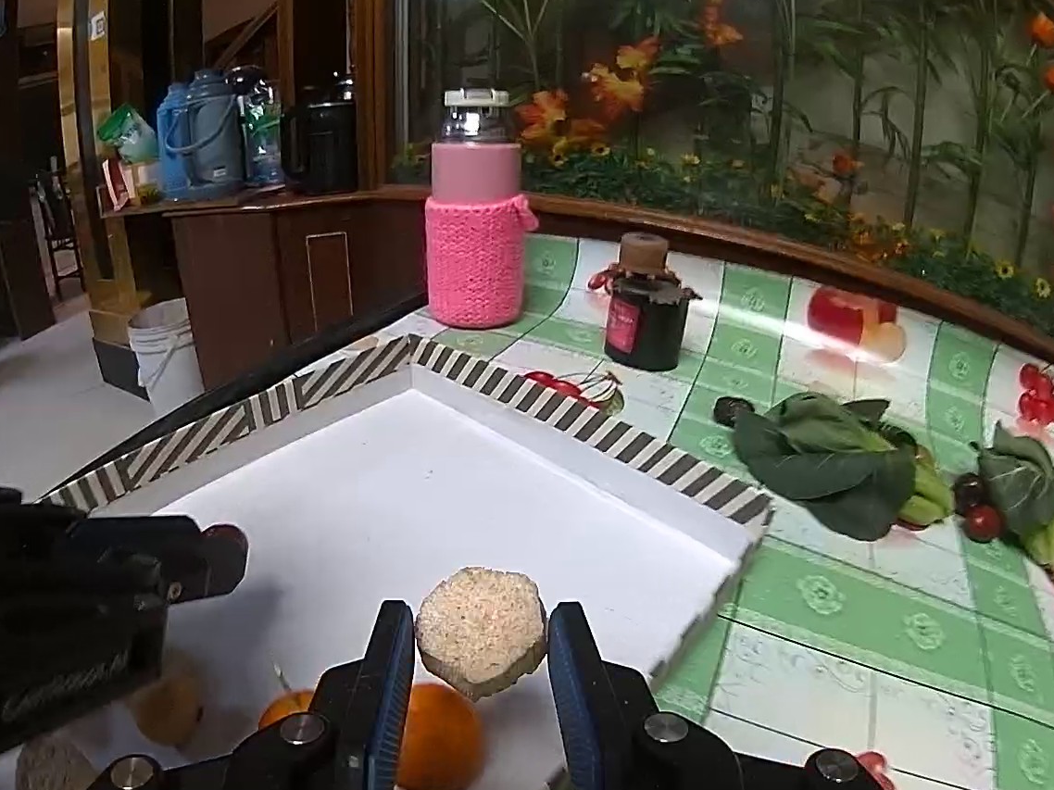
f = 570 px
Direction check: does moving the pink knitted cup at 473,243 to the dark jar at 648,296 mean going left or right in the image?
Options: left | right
right
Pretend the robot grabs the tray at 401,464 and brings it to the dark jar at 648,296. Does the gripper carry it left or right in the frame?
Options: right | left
right
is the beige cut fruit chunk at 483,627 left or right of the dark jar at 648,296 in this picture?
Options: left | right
left
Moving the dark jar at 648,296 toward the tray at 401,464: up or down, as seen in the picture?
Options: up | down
down
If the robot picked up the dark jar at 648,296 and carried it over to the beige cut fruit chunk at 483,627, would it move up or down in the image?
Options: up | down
down
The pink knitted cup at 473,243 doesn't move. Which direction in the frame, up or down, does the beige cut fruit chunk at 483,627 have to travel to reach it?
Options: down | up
up
